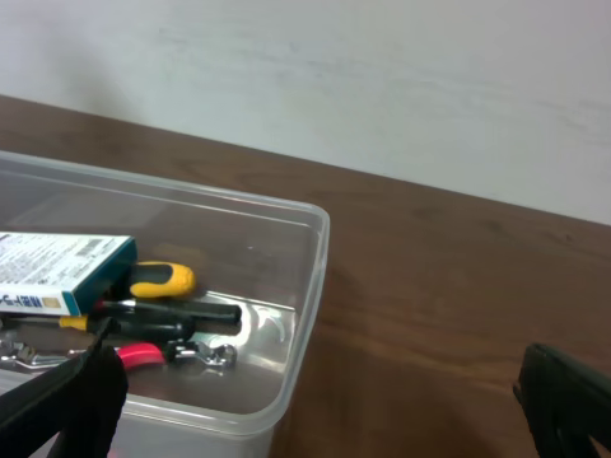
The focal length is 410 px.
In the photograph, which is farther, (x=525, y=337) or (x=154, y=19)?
(x=154, y=19)

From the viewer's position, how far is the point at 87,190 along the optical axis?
32.6 centimetres

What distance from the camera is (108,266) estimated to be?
30.5 centimetres

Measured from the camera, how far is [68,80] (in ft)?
2.26

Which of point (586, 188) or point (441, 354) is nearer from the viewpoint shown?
point (441, 354)

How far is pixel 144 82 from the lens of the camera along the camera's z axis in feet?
2.11

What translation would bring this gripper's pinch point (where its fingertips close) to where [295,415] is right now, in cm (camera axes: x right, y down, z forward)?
(-0.9, 8.9, 17.9)

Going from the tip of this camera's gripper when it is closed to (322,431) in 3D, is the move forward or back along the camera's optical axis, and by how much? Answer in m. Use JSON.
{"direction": "forward", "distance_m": 0.169}

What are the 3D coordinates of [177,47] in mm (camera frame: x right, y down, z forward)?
(-184, -261, 596)

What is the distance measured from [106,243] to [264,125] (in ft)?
1.16

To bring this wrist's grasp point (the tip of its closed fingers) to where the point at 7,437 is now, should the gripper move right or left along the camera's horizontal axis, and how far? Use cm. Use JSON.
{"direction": "left", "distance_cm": 4.8}

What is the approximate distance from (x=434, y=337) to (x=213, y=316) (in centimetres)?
18.4

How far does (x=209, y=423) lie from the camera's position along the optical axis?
0.17 meters

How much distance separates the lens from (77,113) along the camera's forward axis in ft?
2.33

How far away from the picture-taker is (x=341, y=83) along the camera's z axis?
55.1 cm

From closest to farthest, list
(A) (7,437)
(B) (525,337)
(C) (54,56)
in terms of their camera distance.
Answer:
1. (A) (7,437)
2. (B) (525,337)
3. (C) (54,56)

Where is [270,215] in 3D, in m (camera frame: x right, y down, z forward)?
(-0.026, -0.010, 0.315)

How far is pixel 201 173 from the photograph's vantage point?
0.56 meters

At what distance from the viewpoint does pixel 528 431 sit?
0.28 m

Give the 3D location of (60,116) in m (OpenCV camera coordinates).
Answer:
(-0.403, -0.186, 0.687)

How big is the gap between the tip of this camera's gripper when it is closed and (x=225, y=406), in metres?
0.20

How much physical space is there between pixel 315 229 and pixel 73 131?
513mm

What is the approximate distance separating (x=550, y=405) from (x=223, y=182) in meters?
0.50

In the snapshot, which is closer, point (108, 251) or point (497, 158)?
point (108, 251)

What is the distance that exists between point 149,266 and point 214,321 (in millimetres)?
69

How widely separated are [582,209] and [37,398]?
645 millimetres

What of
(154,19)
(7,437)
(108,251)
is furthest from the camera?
(154,19)
